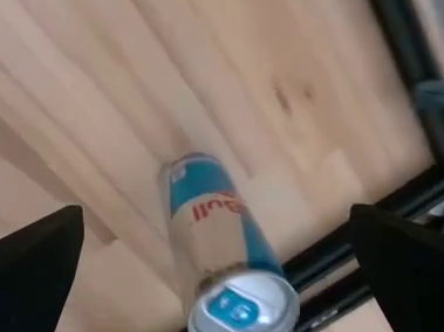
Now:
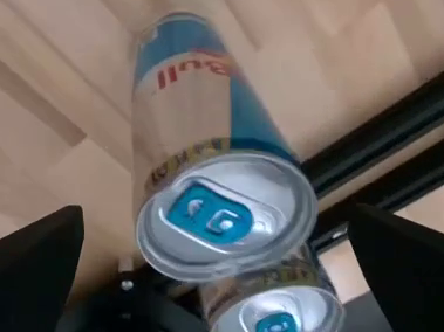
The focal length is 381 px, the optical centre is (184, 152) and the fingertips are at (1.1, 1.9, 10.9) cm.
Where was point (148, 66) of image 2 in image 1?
[182, 199]
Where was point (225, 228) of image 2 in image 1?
[242, 318]
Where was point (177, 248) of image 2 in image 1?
[211, 331]
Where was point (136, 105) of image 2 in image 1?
[175, 228]
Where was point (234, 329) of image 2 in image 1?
out of view
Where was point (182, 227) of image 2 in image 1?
[216, 316]
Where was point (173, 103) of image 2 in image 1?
[207, 233]
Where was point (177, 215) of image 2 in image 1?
[213, 309]
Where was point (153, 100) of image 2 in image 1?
[192, 230]
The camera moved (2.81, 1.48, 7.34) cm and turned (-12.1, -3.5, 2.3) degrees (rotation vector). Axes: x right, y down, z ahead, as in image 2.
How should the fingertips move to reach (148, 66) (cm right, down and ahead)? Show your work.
Match in image 1: (182, 199)
Lens distortion: small
Corrected for the turn = (182, 199) rotated by (12.1, 3.5, -2.3) degrees = (206, 118)
Disparity in x = 206 - 148 = 58 px
Pixels from centre = 206 - 184 = 22 px
Depth = (focal length × move right - pixels from centre × move ahead) / disparity = (381 × 2.81 - 22 × 7.34) / 58 = (1070.61 - 161.48) / 58 = 909.13 / 58 = 15.7 cm
Right of the camera = (x - centre x) × depth / focal length = (148 - 184) × 15.7 / 381 = -1.5 cm
Down from the camera = (y - centre y) × depth / focal length = (66 - 152) × 15.7 / 381 = -3.5 cm
From the fingertips = (right, down, depth) - fingertips = (-1.5, -3.5, 15.7) - (1.1, 1.9, 10.9) = (-2.6, -5.4, 4.8) cm
Between the fingers? no
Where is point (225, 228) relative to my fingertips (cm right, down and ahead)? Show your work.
Match in image 1: (242, 318)
Lens distortion: small
Corrected for the turn = (242, 318) rotated by (12.1, 3.5, -2.3) degrees = (266, 228)
Disparity in x = 266 - 225 = 41 px
Pixels from centre = 266 - 184 = 82 px
Depth = (focal length × move right - pixels from centre × move ahead) / disparity = (381 × 2.81 - 82 × 7.34) / 41 = (1070.61 - 601.88) / 41 = 468.73 / 41 = 11.4 cm
Right of the camera = (x - centre x) × depth / focal length = (225 - 184) × 11.4 / 381 = 1.2 cm
Down from the camera = (y - centre y) × depth / focal length = (228 - 152) × 11.4 / 381 = 2.3 cm
From the fingertips = (right, down, depth) - fingertips = (1.2, 2.3, 11.4) - (1.1, 1.9, 10.9) = (0.1, 0.4, 0.5) cm
Between the fingers? yes
